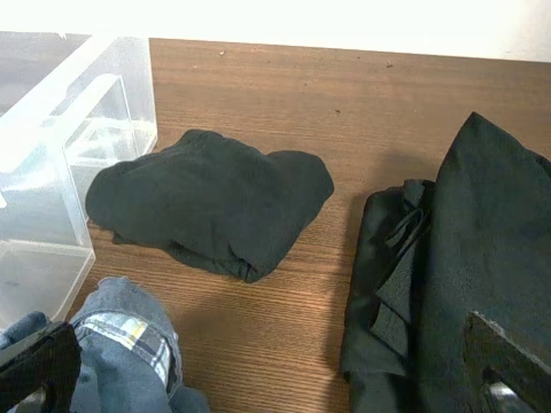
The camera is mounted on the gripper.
What is the separation between the fingertips and the container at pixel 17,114 (m)? ~0.169 metres
What is the separation between the fingertips and the black garment at pixel 214,201 (m)? ~0.181 metres
What is the separation between the fingertips and the blue garment at pixel 129,382 (m)? ~0.072 metres
